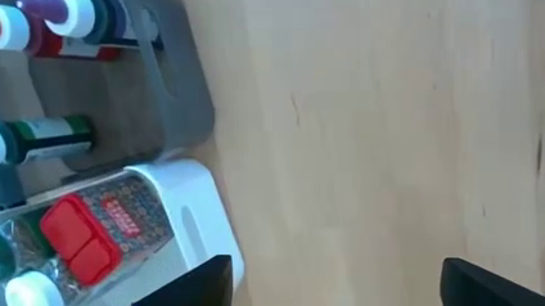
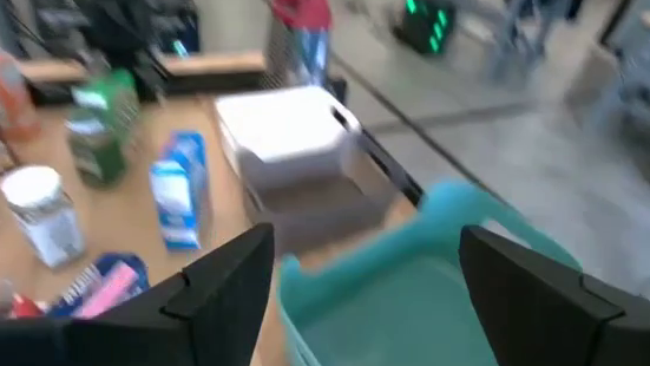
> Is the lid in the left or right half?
Left
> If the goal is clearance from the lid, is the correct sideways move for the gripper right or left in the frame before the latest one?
Right
